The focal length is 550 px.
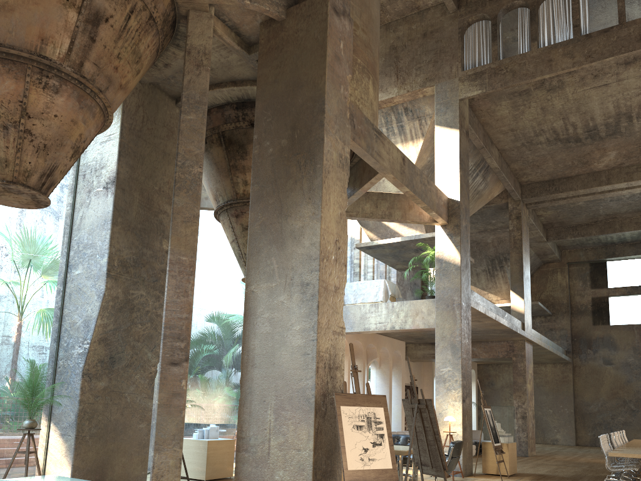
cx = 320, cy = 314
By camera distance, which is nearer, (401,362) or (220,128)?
(220,128)

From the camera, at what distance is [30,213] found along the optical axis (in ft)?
137

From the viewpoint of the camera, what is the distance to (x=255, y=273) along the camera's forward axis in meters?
6.74

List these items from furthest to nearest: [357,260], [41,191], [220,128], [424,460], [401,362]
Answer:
[401,362], [357,260], [220,128], [424,460], [41,191]

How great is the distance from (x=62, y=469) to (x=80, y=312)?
7.41 feet

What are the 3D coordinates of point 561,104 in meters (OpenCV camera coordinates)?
(6.28, -5.48, 14.35)

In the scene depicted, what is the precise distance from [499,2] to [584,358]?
18157 mm

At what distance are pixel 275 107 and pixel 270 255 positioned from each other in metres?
1.95

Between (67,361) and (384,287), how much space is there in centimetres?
859

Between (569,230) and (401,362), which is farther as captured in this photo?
(569,230)

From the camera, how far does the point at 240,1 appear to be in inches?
271

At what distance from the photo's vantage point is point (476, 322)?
15.3 metres

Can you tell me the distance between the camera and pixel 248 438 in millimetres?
6394

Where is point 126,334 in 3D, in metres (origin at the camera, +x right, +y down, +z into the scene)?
(-2.95, 0.29, 8.38)

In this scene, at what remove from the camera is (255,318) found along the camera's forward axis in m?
6.63

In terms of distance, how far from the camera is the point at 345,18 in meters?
7.15

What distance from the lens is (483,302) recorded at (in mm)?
14850

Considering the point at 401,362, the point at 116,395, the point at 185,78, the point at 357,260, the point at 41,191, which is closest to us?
the point at 41,191

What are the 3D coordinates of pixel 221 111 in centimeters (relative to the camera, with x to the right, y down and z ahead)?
(-166, -344, 928)

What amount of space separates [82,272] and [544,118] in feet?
41.7

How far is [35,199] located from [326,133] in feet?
11.4

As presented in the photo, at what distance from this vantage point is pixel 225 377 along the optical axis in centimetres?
5107

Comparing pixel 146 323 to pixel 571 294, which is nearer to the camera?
pixel 146 323
